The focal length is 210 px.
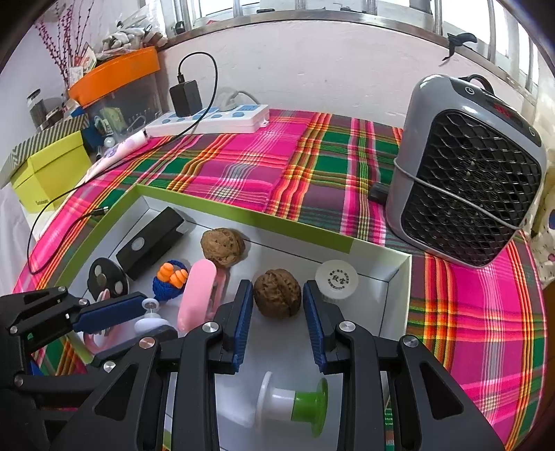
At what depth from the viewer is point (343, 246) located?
123 millimetres

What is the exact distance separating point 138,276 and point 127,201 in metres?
0.08

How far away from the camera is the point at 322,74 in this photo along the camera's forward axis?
332 mm

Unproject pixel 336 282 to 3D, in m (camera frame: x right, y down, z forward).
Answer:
(0.035, 0.029, 0.117)

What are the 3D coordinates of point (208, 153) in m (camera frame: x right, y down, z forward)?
(-0.090, -0.106, 0.265)

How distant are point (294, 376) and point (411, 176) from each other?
0.14m

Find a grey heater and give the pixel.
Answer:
(468,180)

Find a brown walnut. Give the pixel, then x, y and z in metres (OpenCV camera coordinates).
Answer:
[277, 292], at (0.001, 0.031, 0.107)

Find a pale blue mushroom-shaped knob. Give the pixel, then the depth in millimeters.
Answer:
[149,322], 102 millimeters

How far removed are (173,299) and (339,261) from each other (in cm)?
11.6

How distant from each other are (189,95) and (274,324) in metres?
0.38

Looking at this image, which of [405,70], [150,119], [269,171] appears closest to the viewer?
[269,171]

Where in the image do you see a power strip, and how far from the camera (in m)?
[208, 119], 0.298 m

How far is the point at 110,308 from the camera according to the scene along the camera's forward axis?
9.5cm

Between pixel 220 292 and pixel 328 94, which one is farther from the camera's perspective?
pixel 328 94

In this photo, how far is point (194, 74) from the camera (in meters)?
0.40

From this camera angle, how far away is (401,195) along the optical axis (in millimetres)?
125

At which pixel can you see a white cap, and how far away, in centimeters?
[336, 279], 11.8 centimeters

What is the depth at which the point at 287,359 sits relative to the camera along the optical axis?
0.11m

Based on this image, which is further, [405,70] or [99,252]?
[405,70]

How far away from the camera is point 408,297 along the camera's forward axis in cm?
8.9

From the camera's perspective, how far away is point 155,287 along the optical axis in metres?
0.12
